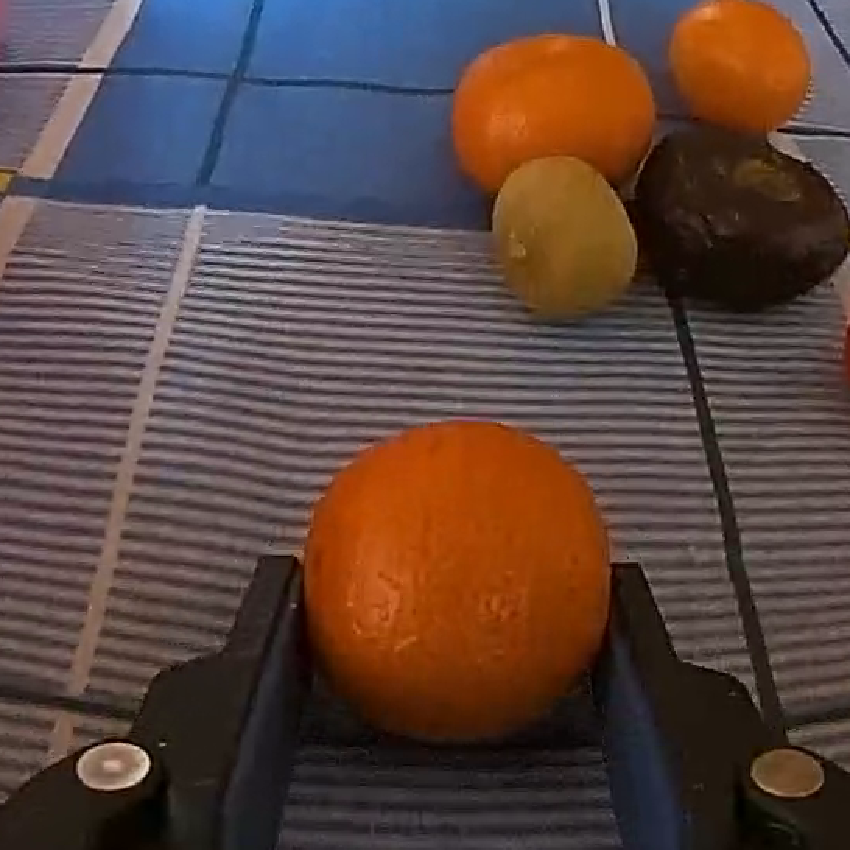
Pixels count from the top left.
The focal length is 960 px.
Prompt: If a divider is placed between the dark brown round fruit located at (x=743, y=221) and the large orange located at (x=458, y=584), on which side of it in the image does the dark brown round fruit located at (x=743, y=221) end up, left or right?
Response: Right

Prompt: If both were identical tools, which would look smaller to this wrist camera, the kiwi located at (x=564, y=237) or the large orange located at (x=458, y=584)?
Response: The kiwi

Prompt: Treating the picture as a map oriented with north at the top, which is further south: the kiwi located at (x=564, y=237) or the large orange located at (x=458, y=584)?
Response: The large orange

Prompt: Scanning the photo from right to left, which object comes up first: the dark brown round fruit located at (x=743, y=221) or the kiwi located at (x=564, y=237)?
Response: The dark brown round fruit

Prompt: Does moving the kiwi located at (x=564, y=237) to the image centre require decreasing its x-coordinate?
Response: Yes

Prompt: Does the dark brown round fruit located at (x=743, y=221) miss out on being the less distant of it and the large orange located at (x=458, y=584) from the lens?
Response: Yes

